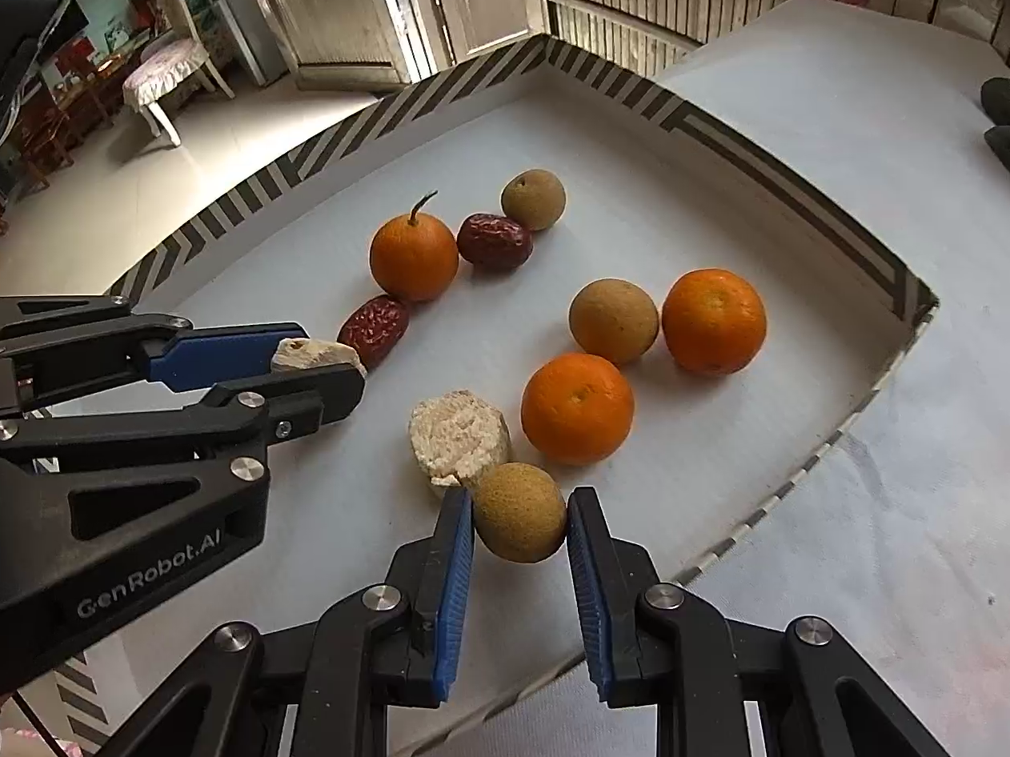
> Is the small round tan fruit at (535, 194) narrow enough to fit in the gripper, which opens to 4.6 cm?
yes
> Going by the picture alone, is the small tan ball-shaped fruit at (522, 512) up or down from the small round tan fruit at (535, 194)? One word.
down
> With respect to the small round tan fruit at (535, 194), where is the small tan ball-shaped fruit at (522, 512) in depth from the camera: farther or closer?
closer
